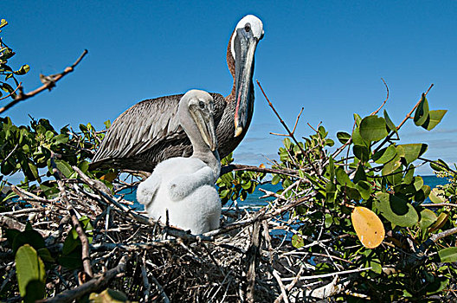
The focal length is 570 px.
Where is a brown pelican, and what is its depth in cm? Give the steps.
Location: (160, 115)
Edge pixels: (91, 167), (262, 35)
Span in the image = √((262 - 91)² + (167 - 35)²) = 216 px
Actual span ≈ 62.0 cm
Distance from the camera = focal length × actual span / span in the image = 570 × 62.0 / 216 = 163.6 cm
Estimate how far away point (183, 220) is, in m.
1.137
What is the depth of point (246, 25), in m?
1.637
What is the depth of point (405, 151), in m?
1.076
